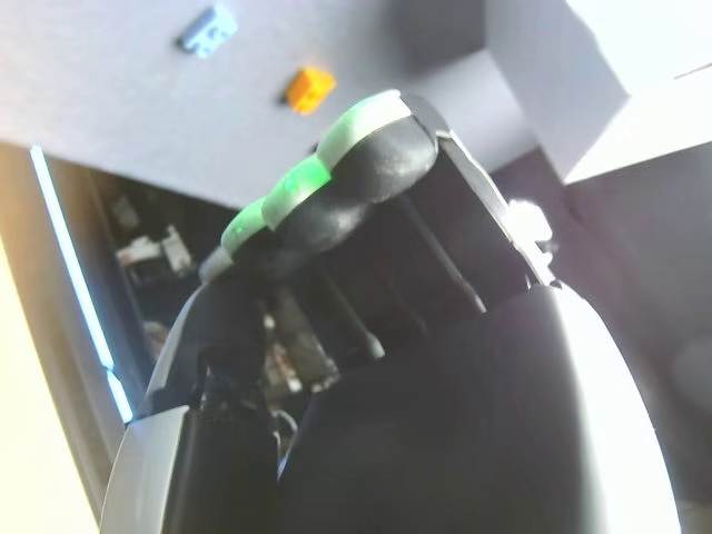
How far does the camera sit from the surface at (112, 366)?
461 mm

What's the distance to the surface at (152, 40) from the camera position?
228 mm

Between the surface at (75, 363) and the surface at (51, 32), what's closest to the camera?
The surface at (51, 32)

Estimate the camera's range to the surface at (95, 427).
413 mm

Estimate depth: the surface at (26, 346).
387 mm

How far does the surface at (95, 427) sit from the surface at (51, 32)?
400 mm

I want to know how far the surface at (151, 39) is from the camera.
227 mm

